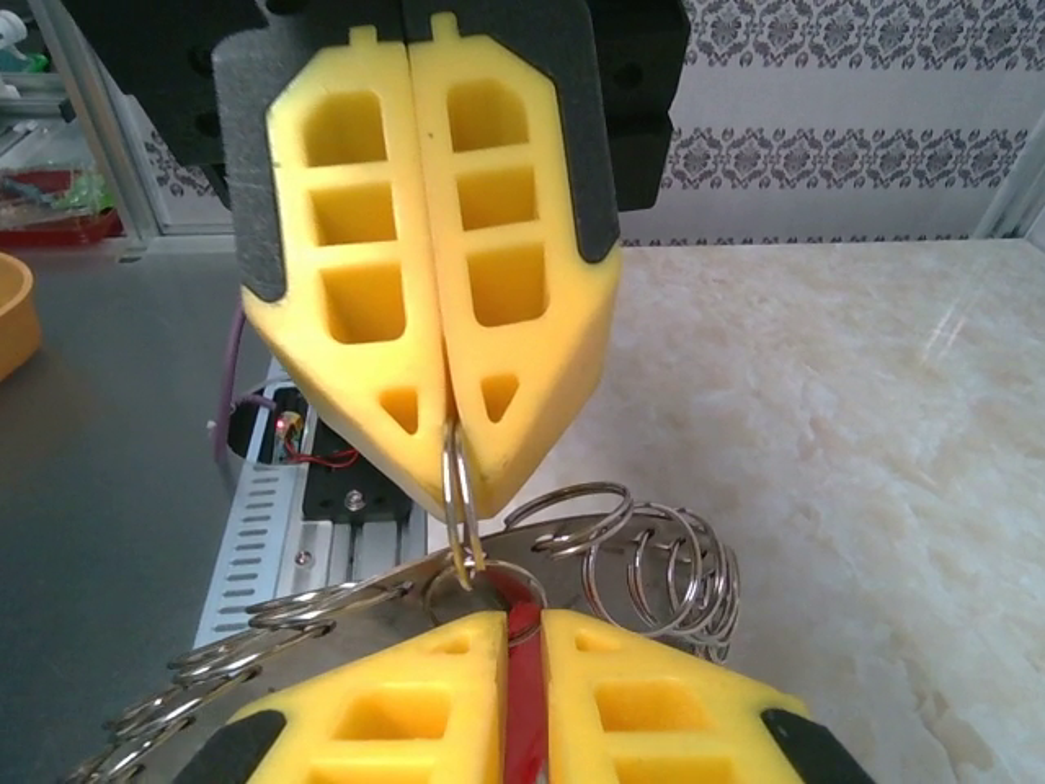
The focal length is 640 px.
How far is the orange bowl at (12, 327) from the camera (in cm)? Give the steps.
Real size ≈ 8.3 cm
Edges: (21, 262), (21, 366)
Apparent size = 366 - 262 = 104 px
Depth = focal length · real size / apparent size = 640 · 8.3 / 104 = 51.1 cm
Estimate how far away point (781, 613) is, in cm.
38.6
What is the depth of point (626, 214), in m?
0.76
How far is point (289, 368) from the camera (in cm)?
8.5
